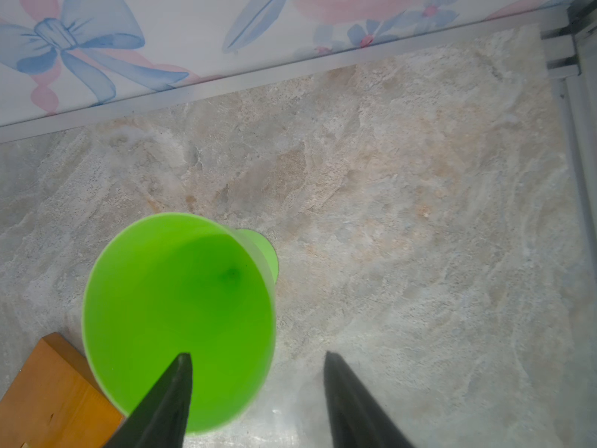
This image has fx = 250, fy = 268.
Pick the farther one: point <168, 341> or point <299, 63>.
point <299, 63>
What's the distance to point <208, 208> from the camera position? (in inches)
10.2
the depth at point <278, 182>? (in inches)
10.5
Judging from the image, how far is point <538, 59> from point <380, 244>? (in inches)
8.7
